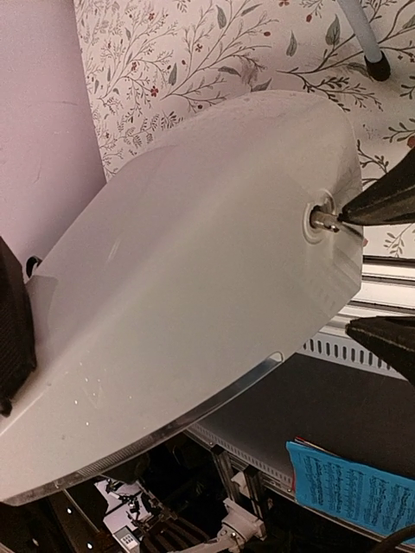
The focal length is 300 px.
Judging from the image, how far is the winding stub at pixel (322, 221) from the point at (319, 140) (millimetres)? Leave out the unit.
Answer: 30
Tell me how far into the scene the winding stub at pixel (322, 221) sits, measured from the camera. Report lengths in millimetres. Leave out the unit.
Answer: 100
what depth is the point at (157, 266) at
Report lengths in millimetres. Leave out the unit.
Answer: 74
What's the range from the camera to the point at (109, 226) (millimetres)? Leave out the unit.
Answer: 96
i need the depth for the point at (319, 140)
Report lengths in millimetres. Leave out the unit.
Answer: 92
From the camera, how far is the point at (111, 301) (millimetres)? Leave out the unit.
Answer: 72
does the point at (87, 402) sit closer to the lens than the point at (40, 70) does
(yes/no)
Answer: Yes
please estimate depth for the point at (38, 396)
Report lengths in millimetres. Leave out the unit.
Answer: 64
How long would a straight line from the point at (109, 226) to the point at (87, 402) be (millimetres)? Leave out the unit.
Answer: 57
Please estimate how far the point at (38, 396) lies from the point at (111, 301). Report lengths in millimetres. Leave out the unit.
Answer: 33
